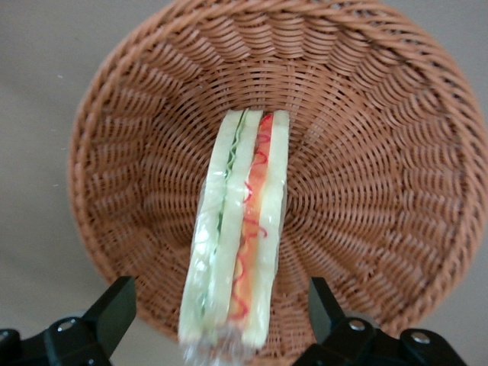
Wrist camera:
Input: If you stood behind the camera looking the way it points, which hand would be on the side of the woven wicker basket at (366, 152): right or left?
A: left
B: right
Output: B
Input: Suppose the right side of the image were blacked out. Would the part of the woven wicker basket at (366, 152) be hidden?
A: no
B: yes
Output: B
